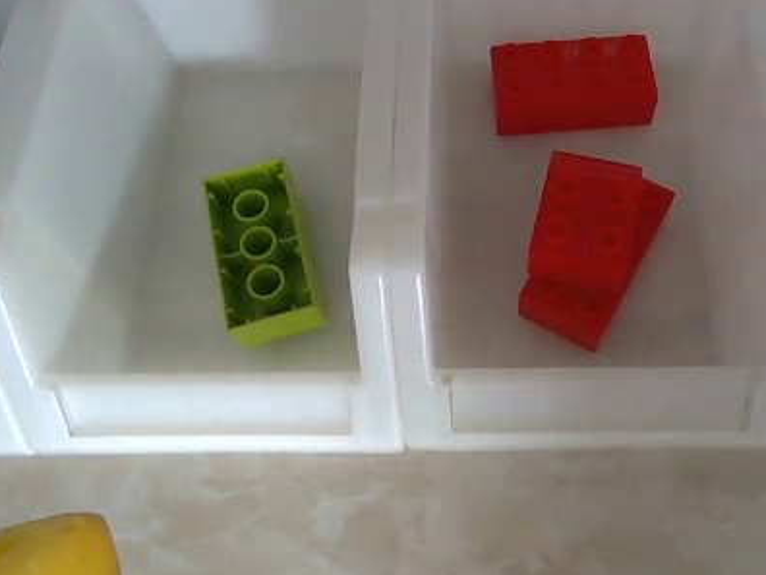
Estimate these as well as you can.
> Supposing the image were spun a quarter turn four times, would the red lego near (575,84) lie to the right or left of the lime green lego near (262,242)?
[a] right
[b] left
a
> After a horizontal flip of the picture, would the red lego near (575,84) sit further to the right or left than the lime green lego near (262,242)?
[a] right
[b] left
b
